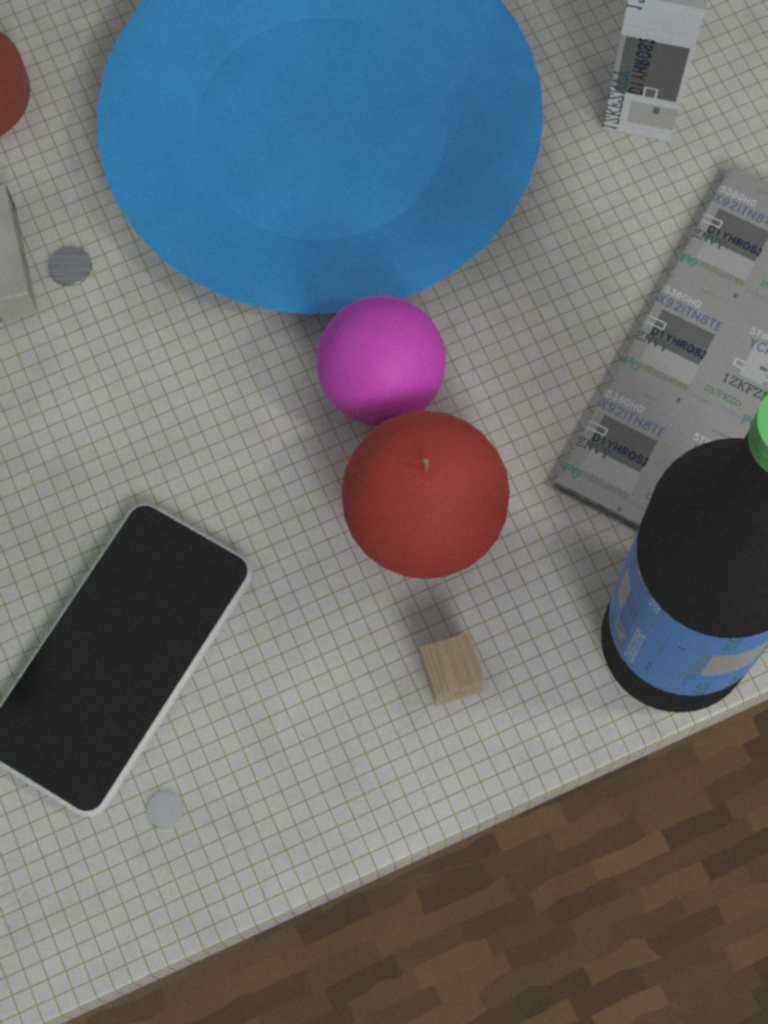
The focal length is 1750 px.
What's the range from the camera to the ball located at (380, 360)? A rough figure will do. 34 in
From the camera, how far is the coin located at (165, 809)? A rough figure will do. 34 in
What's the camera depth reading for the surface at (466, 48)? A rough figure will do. 39 in
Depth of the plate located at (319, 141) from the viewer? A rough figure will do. 38 in
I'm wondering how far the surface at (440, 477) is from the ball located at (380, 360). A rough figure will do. 3 in
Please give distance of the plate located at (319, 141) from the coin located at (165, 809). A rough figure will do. 15 in
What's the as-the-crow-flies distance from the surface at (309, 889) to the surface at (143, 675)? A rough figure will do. 5 in
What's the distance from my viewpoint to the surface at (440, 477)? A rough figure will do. 33 in
